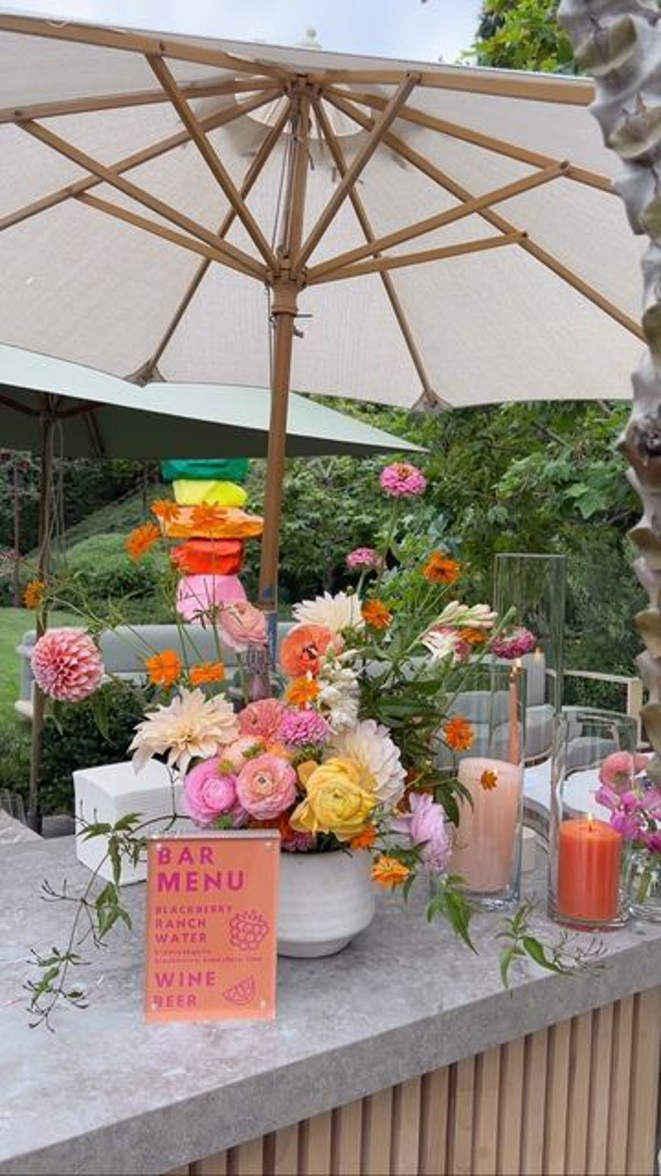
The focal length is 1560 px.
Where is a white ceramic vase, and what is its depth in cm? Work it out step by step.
Location: (324, 901)
Endpoints: (291, 954), (358, 851)
Apparent size = √((358 - 291)² + (954 - 851)²) = 123 px
Physical size ≈ 12.9 cm
Distance = focal length × physical size / apparent size = 1560 × 12.9 / 123 = 163.6 cm
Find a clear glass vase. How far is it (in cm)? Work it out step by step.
Location: (487, 781)
Endpoints: (487, 664), (489, 908)
Apparent size = √((489 - 487)² + (908 - 664)²) = 244 px
Physical size ≈ 28.1 cm
Distance = focal length × physical size / apparent size = 1560 × 28.1 / 244 = 179.7 cm
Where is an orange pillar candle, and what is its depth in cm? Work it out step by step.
Location: (588, 870)
Endpoints: (588, 814), (588, 921)
Apparent size = 921 - 814 = 107 px
Physical size ≈ 12.1 cm
Distance = focal length × physical size / apparent size = 1560 × 12.1 / 107 = 176.4 cm
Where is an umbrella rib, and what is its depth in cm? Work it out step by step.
Location: (505, 228)
Endpoints: (347, 103), (641, 335)
Apparent size = √((641 - 347)² + (335 - 103)²) = 375 px
Physical size ≈ 72.4 cm
Distance = focal length × physical size / apparent size = 1560 × 72.4 / 375 = 301.2 cm
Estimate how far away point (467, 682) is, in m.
1.78
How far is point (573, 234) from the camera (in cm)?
309.3
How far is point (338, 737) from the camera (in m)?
1.63
